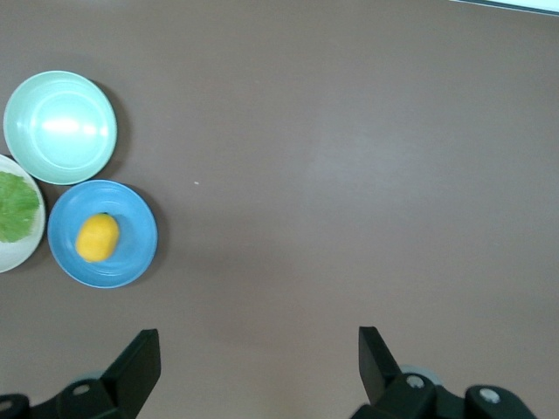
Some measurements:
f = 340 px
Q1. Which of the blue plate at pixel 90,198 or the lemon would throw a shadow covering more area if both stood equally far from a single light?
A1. The blue plate

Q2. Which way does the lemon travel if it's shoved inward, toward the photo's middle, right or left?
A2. Right

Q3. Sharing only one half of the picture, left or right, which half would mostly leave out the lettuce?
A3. Right

